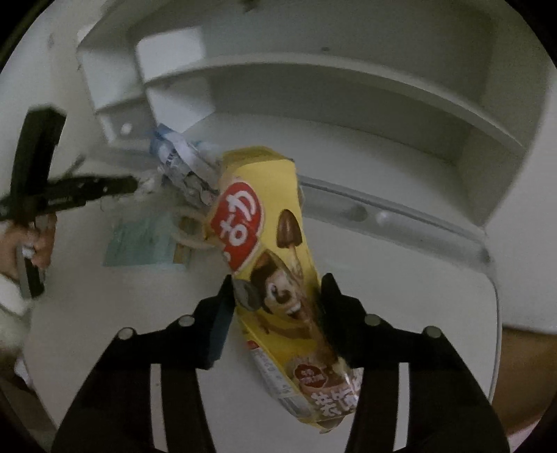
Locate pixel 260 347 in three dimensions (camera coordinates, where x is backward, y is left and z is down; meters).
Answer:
(-0.099, 0.008, 0.057)

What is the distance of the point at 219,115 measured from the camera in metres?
0.396

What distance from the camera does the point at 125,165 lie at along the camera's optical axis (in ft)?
1.065

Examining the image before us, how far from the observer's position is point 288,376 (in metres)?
0.094

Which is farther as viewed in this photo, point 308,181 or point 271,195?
point 308,181

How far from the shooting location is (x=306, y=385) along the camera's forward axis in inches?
3.56

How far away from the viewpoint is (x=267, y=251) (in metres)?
0.094

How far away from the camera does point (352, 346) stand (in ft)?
0.224

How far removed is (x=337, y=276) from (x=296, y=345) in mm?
91

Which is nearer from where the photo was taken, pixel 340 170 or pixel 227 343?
pixel 227 343

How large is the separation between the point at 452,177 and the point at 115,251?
0.496 metres

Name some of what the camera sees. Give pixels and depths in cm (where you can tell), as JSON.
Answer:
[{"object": "yellow snack box", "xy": [275, 265], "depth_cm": 9.4}, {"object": "pale green sheet", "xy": [146, 244]}]

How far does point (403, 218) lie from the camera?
0.683 feet

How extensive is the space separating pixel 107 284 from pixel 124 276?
27 mm

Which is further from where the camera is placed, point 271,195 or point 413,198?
point 413,198

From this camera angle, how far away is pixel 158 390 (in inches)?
4.57

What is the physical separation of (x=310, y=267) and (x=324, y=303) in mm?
19

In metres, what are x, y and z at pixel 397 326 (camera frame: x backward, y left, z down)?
(-0.139, -0.096, 0.072)
